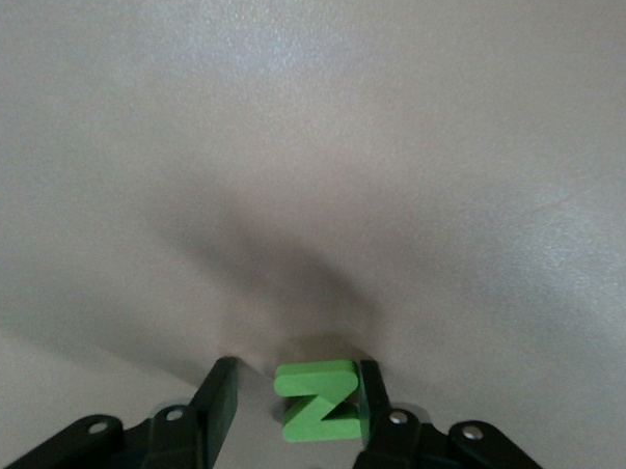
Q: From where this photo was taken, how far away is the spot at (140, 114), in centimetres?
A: 13.2 cm.
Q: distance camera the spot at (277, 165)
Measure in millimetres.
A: 135 mm.
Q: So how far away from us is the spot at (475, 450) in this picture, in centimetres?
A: 9.8 cm.
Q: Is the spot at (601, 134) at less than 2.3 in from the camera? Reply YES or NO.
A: NO.
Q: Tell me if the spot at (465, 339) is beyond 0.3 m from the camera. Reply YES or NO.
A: NO.
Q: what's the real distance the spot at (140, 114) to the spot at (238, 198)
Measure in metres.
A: 0.041 m.
